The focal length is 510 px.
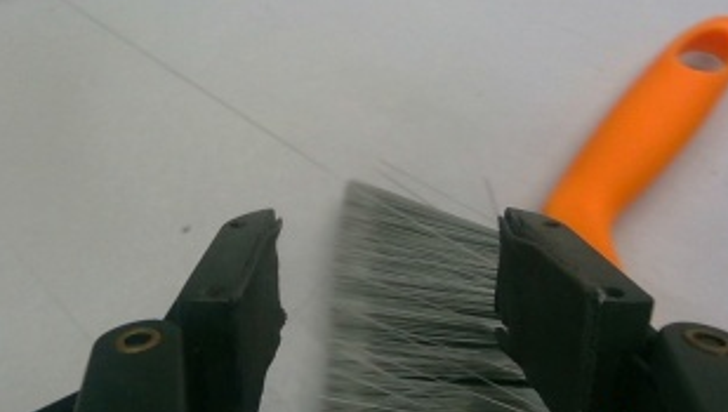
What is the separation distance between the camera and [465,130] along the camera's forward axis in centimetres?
18.6

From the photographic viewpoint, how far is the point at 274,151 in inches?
7.38

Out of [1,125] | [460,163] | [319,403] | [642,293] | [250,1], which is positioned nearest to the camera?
[642,293]

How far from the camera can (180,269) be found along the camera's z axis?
0.537 ft

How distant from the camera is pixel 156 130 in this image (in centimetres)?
19.8

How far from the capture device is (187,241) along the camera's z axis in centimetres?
17.0

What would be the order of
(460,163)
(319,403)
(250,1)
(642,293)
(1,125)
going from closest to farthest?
(642,293), (319,403), (460,163), (1,125), (250,1)

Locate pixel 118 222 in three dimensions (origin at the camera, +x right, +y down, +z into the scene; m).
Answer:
(-0.086, 0.006, 0.176)

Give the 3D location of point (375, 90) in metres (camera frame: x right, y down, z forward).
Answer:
(0.004, -0.045, 0.200)

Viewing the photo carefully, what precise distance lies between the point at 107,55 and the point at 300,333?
162 millimetres

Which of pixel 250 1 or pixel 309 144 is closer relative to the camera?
pixel 309 144

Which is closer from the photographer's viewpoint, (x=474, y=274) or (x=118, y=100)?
(x=474, y=274)

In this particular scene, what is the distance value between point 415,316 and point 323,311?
2.7 centimetres

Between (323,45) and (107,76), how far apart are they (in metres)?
0.095

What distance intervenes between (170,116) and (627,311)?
0.181m

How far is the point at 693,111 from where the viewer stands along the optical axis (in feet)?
0.569

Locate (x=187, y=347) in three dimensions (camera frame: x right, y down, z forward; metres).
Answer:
(-0.025, 0.020, 0.069)

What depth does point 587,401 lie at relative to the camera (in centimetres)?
7.3

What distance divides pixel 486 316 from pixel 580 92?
0.095 meters

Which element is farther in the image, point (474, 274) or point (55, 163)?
point (55, 163)

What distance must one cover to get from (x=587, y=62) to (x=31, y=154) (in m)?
0.219

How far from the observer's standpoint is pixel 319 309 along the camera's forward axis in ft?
0.502

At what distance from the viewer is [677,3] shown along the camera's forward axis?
212mm
